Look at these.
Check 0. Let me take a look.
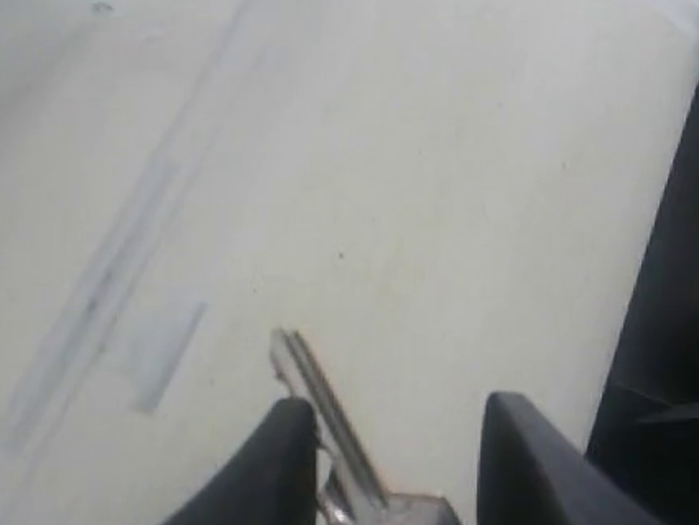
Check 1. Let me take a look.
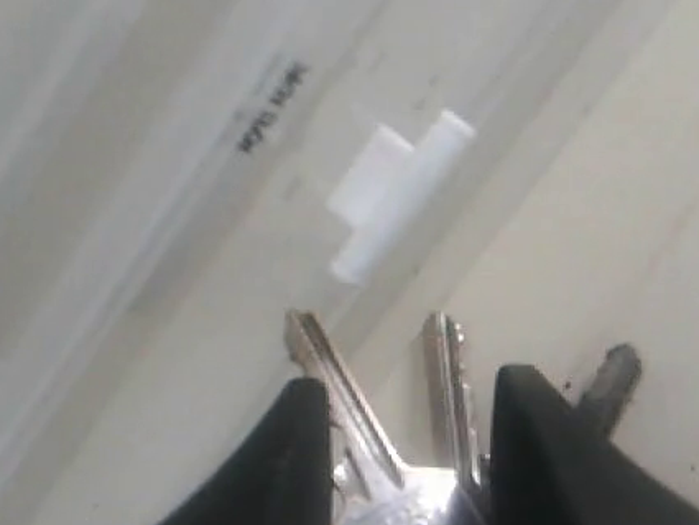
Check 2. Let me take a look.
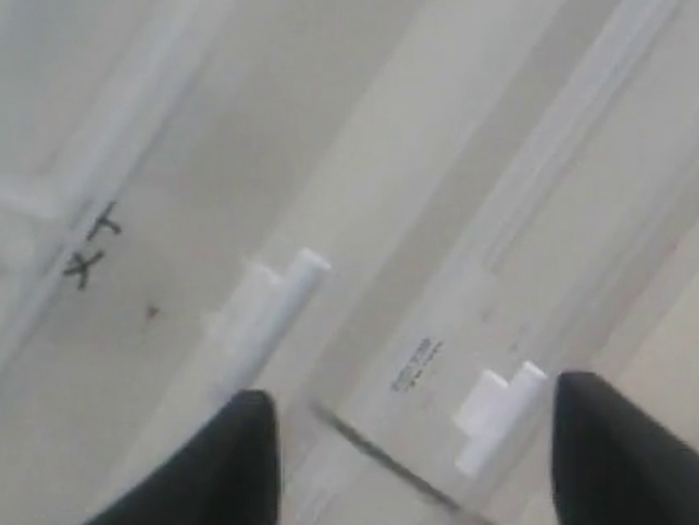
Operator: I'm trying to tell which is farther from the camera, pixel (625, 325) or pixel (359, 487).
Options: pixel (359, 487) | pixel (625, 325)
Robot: pixel (359, 487)
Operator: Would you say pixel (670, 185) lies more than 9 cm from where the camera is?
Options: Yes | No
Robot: Yes
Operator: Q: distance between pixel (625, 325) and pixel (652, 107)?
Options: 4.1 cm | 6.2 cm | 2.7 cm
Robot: 6.2 cm
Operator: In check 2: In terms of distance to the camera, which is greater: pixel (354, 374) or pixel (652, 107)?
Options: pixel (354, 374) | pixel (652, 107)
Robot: pixel (354, 374)
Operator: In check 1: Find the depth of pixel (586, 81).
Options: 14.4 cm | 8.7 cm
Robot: 14.4 cm
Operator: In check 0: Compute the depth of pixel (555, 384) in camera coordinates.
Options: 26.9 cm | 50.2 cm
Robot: 26.9 cm
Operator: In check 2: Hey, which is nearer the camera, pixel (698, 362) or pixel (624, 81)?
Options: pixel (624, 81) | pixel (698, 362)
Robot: pixel (698, 362)
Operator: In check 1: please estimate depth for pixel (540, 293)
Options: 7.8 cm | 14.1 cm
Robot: 14.1 cm
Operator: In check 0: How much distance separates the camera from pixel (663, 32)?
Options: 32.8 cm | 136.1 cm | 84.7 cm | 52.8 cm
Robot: 32.8 cm
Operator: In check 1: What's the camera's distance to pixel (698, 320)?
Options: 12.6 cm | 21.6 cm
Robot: 12.6 cm
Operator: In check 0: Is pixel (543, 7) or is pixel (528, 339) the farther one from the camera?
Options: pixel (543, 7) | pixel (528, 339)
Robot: pixel (543, 7)
